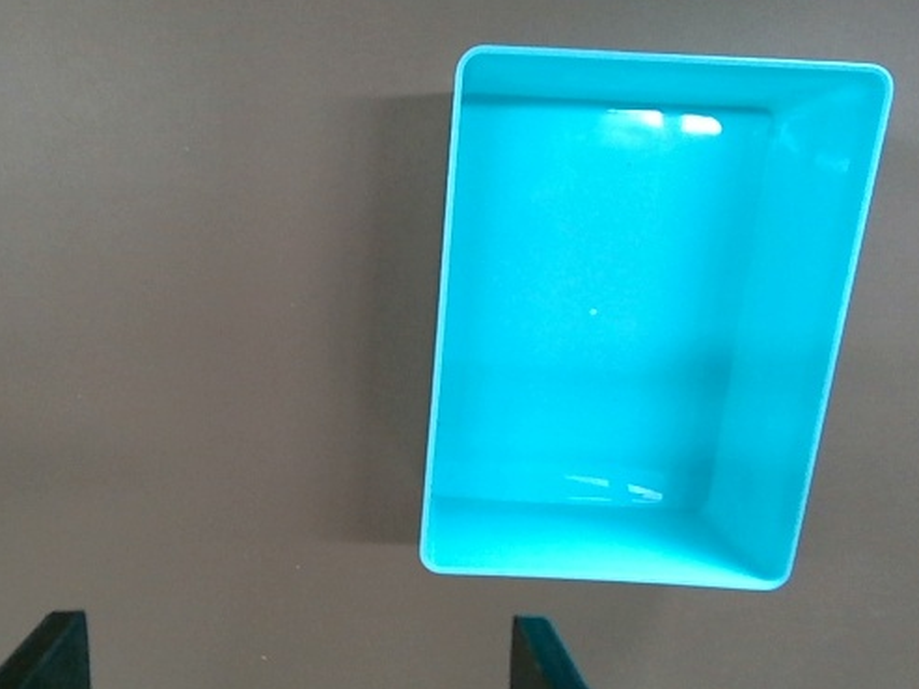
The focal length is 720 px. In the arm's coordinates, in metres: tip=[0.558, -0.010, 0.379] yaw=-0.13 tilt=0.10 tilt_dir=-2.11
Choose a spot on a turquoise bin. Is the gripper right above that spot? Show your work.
Turquoise bin: pixel (655, 209)
Going straight down, the gripper lands at: (355, 344)
Error right in the image ≈ 0.214 m
Error up in the image ≈ 0.094 m
Image right, in the arm's axes = (cos(yaw), sin(yaw)) = (cos(-0.13), sin(-0.13)) = (0.992, -0.130)
Image up, in the arm's axes = (-sin(yaw), cos(yaw)) = (0.130, 0.992)
Move = error right × image right + error up × image up = 0.214 × (0.992, -0.130) + 0.094 × (0.130, 0.992) = (0.225, 0.065) m
Goal = tip + move = (0.558, -0.010) + (0.225, 0.065) = (0.783, 0.055) m
Distance to move = √(0.225² + 0.065²) = 0.234 m
Lined up (within 0.02 m)? 0.234 ≥ 0.02, so no
